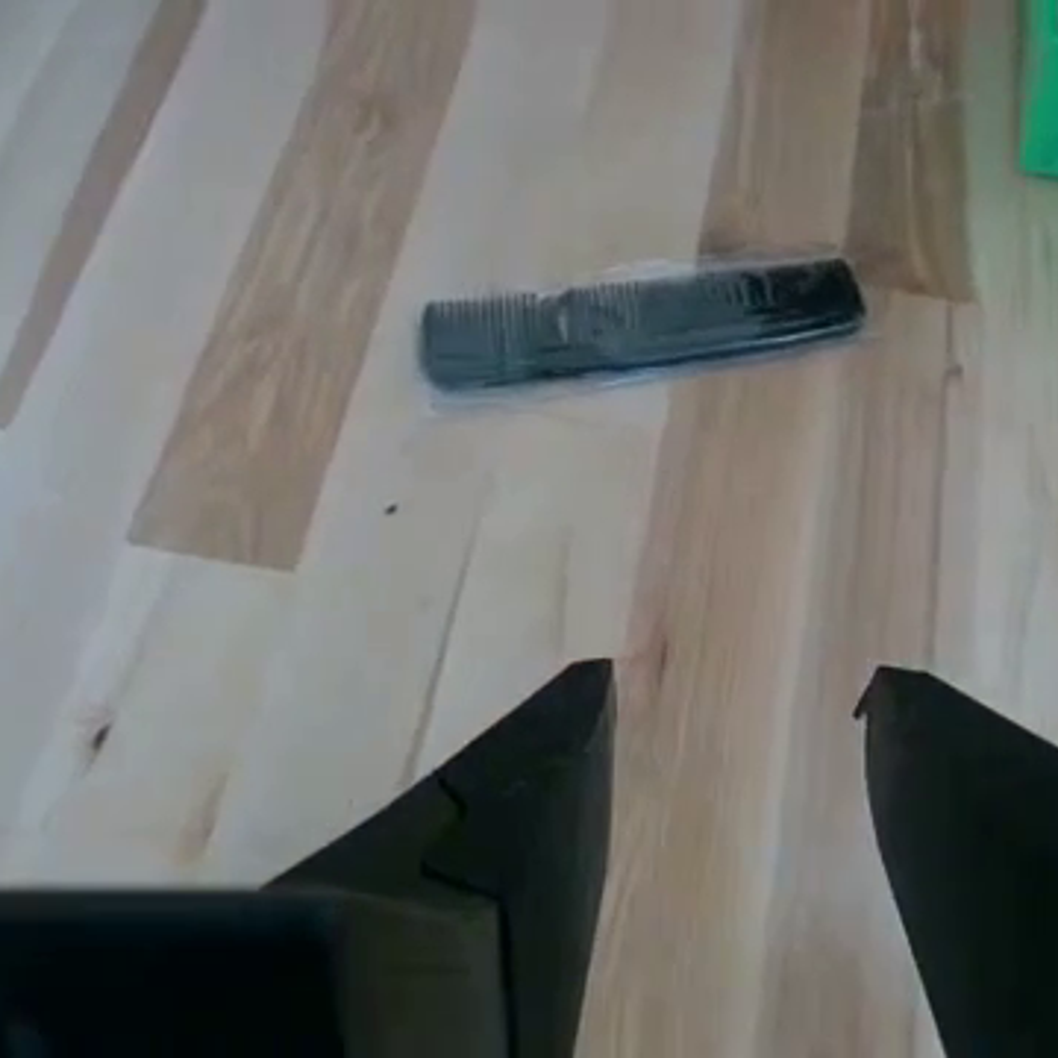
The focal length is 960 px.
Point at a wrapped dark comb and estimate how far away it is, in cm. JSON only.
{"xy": [648, 318], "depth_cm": 27.6}
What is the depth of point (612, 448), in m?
0.261
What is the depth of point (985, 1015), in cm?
7.6
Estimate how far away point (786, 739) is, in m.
0.233
